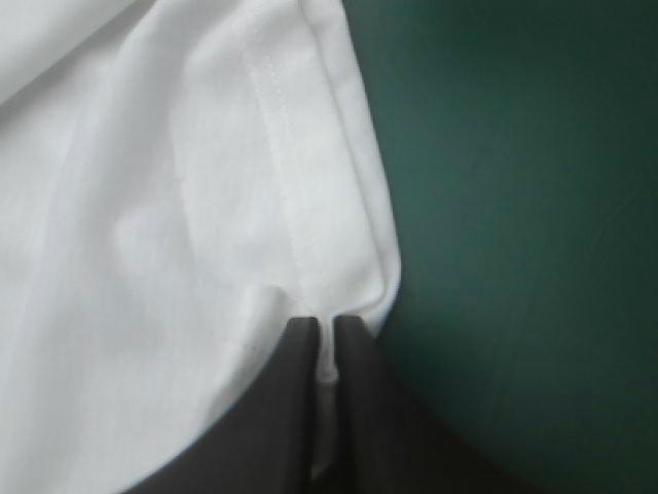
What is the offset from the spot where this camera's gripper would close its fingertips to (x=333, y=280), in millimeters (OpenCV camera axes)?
(1, -17, 3)

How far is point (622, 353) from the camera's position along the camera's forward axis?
0.364 ft

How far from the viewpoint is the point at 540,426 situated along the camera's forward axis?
4.35 inches

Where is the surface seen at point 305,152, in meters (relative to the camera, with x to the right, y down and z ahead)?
(-0.005, -0.018, 0.134)

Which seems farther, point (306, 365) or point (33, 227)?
point (33, 227)

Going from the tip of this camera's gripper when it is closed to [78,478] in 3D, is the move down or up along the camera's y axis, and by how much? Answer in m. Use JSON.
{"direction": "down", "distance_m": 0.029}

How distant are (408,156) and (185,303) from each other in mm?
67

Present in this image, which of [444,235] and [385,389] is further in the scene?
[444,235]

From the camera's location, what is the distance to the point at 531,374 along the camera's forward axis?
0.370 ft

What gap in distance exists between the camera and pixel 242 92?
0.141m

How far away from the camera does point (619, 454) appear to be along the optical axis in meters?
0.107

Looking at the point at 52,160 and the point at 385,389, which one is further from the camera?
the point at 52,160

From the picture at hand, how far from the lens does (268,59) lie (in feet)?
0.459

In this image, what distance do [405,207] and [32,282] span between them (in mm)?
97

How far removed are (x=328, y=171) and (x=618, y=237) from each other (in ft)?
0.226

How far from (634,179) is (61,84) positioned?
0.509 feet

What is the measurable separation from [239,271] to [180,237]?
0.019 meters

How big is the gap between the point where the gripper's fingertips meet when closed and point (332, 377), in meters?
0.010

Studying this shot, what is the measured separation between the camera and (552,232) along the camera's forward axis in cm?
11.8

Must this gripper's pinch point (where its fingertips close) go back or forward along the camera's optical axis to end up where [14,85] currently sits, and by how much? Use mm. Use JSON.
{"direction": "forward", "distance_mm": 29}

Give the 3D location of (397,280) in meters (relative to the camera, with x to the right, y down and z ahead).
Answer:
(0.017, 0.014, 0.121)

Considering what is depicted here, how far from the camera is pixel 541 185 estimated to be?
0.121 m

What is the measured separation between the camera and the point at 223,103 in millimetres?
141

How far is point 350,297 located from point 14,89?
114 millimetres

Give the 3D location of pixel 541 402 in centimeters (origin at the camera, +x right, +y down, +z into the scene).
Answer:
(4.7, 3.9, 11.1)
